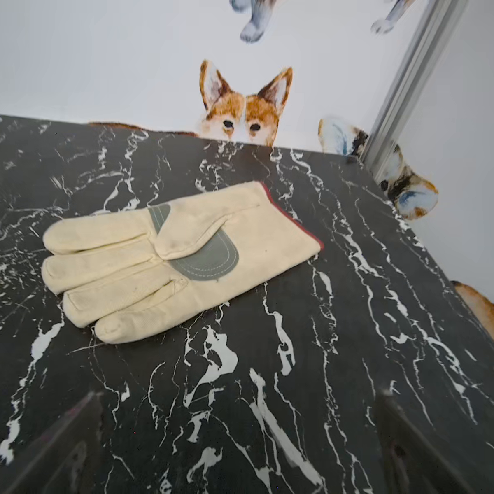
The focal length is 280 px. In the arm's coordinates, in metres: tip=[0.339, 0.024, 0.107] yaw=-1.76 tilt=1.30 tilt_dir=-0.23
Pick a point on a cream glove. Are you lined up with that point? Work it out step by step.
Cream glove: pixel (173, 261)
Going straight down, the gripper lands at: (219, 478)
Gap right in the image ≈ -0.053 m
Gap up in the image ≈ 0.144 m
Image right, in the arm's axes = (cos(yaw), sin(yaw)) = (cos(-1.76), sin(-1.76)) = (-0.188, -0.982)
Image up, in the arm's axes = (-sin(yaw), cos(yaw)) = (0.982, -0.188)
Move = gap right × image right + gap up × image up = -0.053 × (-0.188, -0.982) + 0.144 × (0.982, -0.188) = (0.151, 0.025) m
Target = tip + move = (0.339, 0.024) + (0.151, 0.025) = (0.490, 0.049) m
Length of the move = √(0.151² + 0.025²) = 0.153 m
Lined up (within 0.02 m)? 0.153 ≥ 0.02, so no
